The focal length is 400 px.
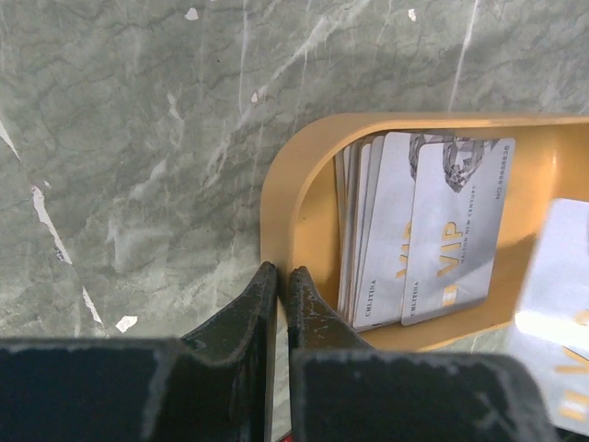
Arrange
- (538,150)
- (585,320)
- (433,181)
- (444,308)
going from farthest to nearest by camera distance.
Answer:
(538,150) > (444,308) > (433,181) > (585,320)

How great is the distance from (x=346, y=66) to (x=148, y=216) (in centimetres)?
10.1

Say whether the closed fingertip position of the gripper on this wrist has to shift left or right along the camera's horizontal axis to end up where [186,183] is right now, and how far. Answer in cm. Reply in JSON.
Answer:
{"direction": "left", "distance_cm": 4.0}

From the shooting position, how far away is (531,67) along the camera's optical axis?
0.20 metres

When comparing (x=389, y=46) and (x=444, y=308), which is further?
(x=444, y=308)

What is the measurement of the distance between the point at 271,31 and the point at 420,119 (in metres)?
0.06

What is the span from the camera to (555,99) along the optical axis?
0.718 feet

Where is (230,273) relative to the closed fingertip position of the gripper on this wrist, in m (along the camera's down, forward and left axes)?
(0.005, 0.027, 0.026)

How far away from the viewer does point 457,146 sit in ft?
0.54

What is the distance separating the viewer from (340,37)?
0.16 meters

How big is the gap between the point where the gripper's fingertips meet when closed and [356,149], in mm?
53

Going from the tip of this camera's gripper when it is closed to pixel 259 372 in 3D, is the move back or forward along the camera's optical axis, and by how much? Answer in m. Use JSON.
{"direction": "back", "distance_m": 0.074}

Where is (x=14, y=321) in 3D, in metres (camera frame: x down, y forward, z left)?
(0.037, 0.148, 0.104)

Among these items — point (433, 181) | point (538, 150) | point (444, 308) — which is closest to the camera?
point (433, 181)

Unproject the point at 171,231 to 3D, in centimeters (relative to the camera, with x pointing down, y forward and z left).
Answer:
(0.4, 16.0, 4.9)

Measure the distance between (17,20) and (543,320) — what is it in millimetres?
194

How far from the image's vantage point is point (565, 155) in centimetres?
21.5

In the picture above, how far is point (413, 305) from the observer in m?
0.18

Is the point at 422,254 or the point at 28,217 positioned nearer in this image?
the point at 28,217

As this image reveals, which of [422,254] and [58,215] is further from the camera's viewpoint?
[422,254]

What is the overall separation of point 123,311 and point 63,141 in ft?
0.23

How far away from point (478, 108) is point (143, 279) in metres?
0.18

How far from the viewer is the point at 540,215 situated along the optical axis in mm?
231

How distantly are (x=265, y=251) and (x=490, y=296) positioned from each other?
130 millimetres

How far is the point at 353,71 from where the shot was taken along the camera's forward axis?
0.17 metres

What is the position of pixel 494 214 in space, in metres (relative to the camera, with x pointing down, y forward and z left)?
(-0.003, 0.185, -0.095)

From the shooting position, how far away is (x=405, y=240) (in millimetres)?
170
